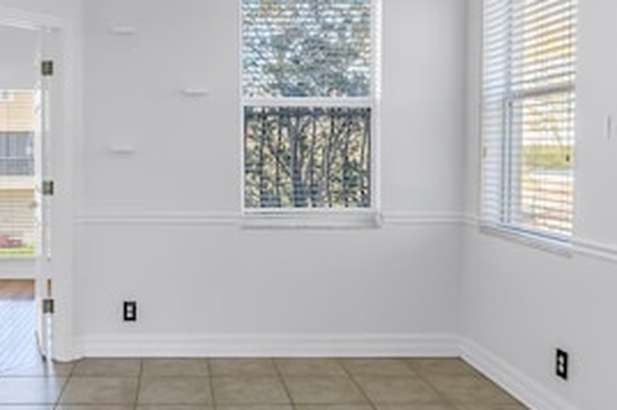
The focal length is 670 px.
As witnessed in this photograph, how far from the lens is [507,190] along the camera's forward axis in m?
4.08

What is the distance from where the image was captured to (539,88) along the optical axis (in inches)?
145

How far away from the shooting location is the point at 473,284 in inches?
175

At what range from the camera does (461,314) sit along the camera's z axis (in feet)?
15.1

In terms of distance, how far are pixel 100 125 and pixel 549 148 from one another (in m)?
2.53

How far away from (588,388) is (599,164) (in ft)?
3.29

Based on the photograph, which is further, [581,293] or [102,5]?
[102,5]

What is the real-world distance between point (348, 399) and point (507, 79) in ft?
6.50

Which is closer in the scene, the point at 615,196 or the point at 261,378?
the point at 615,196

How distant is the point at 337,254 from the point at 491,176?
1.03 metres

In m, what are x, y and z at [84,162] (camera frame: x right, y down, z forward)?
(-1.43, -0.27, 4.04)

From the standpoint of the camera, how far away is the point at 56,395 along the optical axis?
11.5ft

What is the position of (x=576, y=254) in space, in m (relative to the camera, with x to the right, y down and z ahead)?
(1.18, 0.22, 3.38)

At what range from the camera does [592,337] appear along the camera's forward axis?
10.8 ft

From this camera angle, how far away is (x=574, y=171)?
3.41 meters

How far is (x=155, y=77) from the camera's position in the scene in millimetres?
4095

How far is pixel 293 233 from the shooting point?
171 inches

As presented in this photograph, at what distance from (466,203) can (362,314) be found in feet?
3.14

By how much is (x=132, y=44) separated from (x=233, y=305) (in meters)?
1.78

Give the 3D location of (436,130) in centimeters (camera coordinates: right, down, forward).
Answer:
(77, -49, 448)
